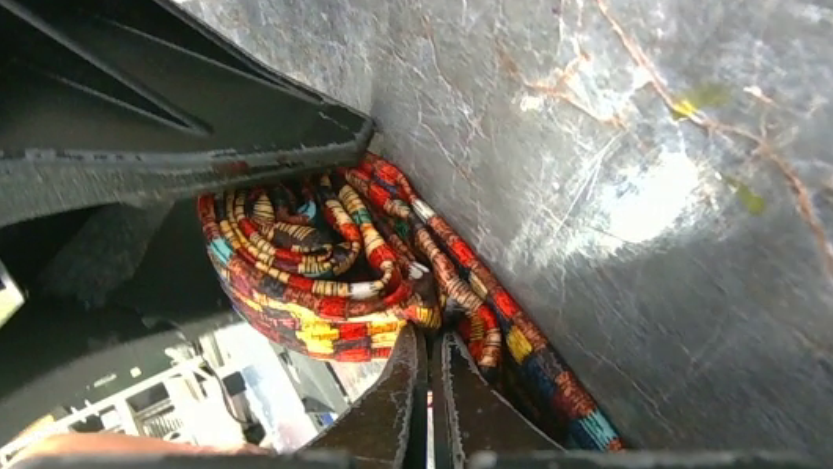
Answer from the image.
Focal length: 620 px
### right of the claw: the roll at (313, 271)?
No

